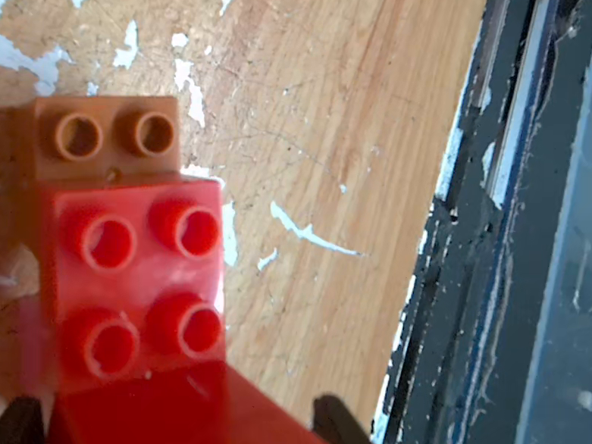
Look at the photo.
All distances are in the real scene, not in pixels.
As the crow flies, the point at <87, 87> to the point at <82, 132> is 5.4 cm.
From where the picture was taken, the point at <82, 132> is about 9.5 cm away.
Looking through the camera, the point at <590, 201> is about 32.8 cm away.
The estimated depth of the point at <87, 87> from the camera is 14.1 cm.
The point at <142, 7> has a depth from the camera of 15.0 cm.
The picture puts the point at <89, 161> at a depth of 9.7 cm.
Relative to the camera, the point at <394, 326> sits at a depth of 23.1 cm.
